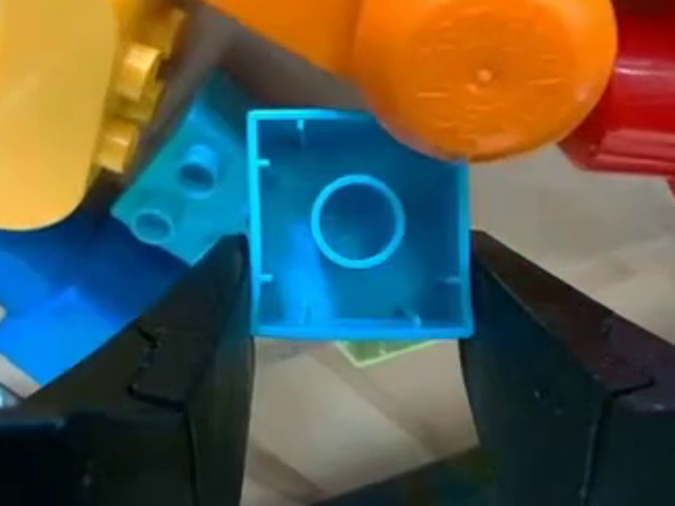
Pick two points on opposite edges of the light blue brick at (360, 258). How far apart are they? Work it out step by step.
Physical span ≈ 3.1 cm
Endpoints: (360, 114), (360, 339)
Apparent span = 339 - 114 = 225 px
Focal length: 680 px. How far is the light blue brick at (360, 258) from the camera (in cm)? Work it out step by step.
Distance = focal length × physical span / apparent span = 680 × 3.1 / 225 = 9.4 cm
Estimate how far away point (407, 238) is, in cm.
9.6
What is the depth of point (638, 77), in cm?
9.5
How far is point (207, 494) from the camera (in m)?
0.068
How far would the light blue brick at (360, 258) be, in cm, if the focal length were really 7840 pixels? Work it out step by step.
Distance = focal length × physical span / apparent span = 7840 × 3.1 / 225 = 108.0 cm
